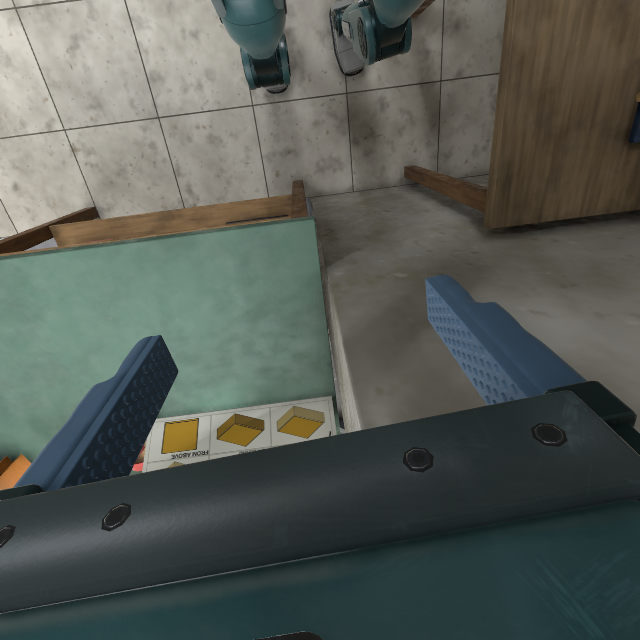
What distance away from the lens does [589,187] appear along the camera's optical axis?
697 mm

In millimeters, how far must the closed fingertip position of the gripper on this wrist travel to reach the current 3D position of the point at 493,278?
509

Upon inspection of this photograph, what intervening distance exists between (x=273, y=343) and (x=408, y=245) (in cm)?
35.2

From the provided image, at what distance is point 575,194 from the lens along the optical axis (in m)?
0.702

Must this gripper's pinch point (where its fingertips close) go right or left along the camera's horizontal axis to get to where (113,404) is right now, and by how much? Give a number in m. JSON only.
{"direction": "left", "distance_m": 0.054}

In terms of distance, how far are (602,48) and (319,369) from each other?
75.3 cm

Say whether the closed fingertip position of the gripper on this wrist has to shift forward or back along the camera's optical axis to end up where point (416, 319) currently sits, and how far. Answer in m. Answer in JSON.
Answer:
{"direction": "forward", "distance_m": 0.331}

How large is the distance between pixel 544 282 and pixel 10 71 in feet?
5.434

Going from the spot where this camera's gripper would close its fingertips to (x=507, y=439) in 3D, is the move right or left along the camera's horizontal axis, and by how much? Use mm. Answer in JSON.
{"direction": "right", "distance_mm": 40}

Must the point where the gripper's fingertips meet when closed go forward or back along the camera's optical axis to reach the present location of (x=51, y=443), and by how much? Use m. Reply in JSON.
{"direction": "back", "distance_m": 0.052}

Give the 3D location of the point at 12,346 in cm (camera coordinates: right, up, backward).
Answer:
(-61.4, -5.3, -71.6)

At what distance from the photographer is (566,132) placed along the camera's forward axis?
25.52 inches

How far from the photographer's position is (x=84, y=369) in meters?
0.752

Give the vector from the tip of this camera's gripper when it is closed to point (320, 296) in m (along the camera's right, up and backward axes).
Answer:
(0.011, 0.049, -0.553)

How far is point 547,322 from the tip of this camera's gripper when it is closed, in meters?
0.409

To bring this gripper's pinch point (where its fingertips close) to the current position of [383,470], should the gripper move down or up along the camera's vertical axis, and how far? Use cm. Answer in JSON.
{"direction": "down", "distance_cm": 2.1}

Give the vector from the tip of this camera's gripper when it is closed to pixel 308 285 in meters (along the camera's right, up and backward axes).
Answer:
(-0.012, 0.070, -0.541)

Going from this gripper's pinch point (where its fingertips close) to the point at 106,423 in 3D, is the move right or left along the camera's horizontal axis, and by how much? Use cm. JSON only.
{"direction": "left", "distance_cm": 5.3}

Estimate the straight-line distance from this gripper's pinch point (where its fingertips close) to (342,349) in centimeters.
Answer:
31.6

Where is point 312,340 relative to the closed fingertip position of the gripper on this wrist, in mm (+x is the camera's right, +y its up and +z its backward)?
(-6, -40, -600)
